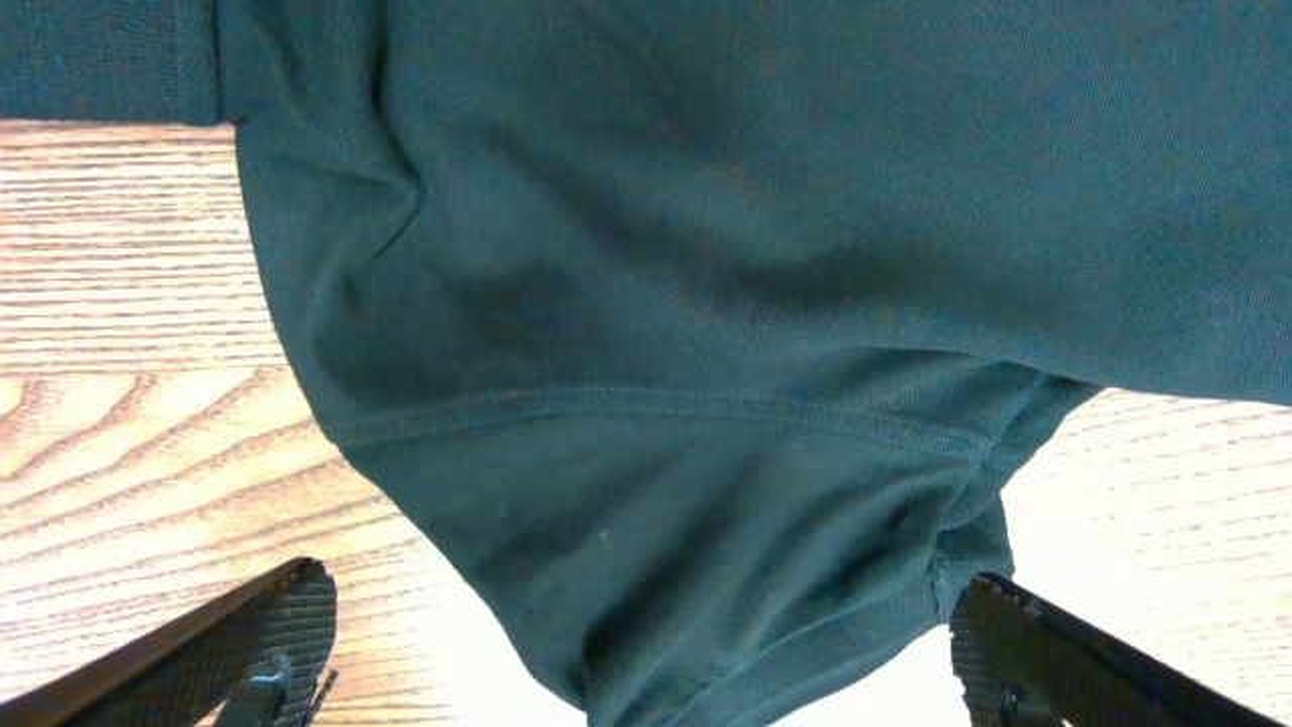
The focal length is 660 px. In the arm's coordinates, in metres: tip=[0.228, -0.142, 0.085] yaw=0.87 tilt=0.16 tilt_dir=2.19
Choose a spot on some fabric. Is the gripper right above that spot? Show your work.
Fabric: at (719, 259)
Going straight down, the gripper lands at: (633, 396)
Gap right in the image ≈ 0.022 m
Gap up in the image ≈ 0.036 m
Image right, in the arm's axes = (cos(yaw), sin(yaw)) = (cos(0.87), sin(0.87)) = (0.645, 0.764)
Image up, in the arm's axes = (-sin(yaw), cos(yaw)) = (-0.764, 0.645)
Move = gap right × image right + gap up × image up = 0.022 × (0.645, 0.764) + 0.036 × (-0.764, 0.645) = (-0.013, 0.040) m
Goal = tip + move = (0.228, -0.142) + (-0.013, 0.040) = (0.215, -0.102) m
Distance to move = √((-0.013)² + 0.040²) = 0.042 m
Lined up (within 0.02 m)? 0.042 ≥ 0.02, so no
